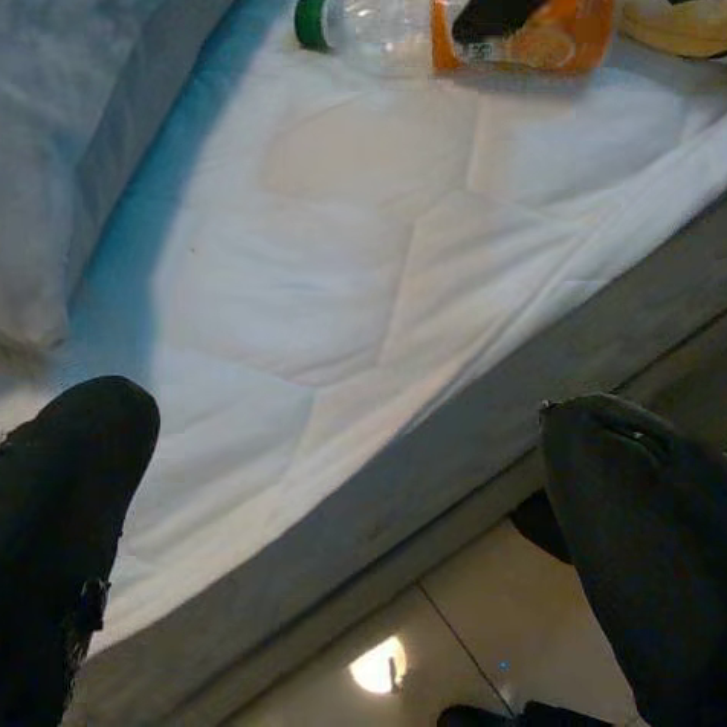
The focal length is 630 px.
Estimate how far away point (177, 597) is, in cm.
32.2
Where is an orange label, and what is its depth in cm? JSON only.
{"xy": [565, 35], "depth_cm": 34.2}
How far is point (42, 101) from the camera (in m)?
0.258
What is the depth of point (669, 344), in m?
0.551
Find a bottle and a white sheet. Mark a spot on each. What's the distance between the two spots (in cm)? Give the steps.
Bottle: at (396, 35), depth: about 38.0 cm
White sheet: at (338, 242), depth: about 34.4 cm
Offset in the image plane: about 13.9 cm
Depth offset = 38.0 - 34.4 = 3.6 cm
Straight-line distance = sqrt(offset in the image plane^2 + depth offset^2) = sqrt(13.9^2 + 3.6^2) = 14.4 cm
